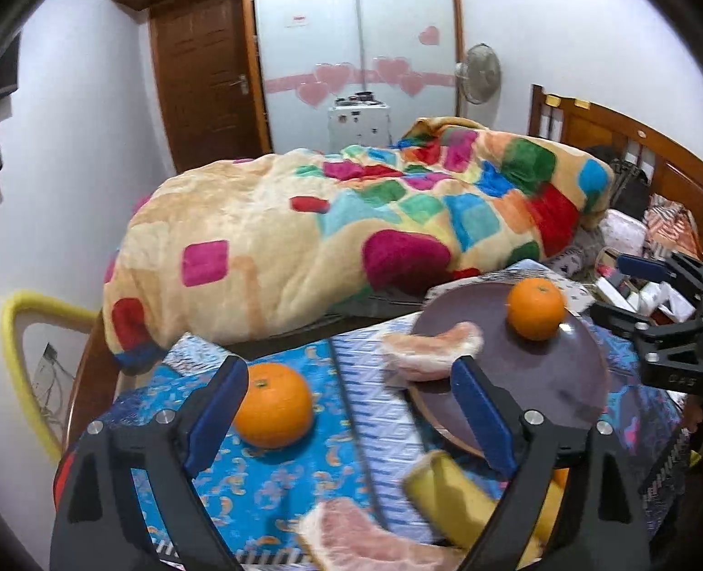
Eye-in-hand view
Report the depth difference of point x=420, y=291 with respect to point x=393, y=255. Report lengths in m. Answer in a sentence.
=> Taking point x=393, y=255 as the reference, point x=420, y=291 is farther away by 0.065 m.
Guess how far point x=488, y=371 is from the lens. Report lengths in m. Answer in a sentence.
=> The camera depth at point x=488, y=371 is 0.210 m.
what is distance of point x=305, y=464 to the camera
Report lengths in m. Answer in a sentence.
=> The z-distance from the camera to point x=305, y=464 is 0.172 m.
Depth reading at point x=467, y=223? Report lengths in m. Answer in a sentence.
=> The z-distance from the camera to point x=467, y=223 is 0.506 m.
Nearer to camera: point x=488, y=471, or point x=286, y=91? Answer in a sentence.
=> Comparing how far point x=488, y=471 and point x=286, y=91 are from the camera, the nearer is point x=488, y=471.
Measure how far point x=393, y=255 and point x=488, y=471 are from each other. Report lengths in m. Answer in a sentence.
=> Taking depth into account, point x=393, y=255 and point x=488, y=471 are 0.303 m apart.
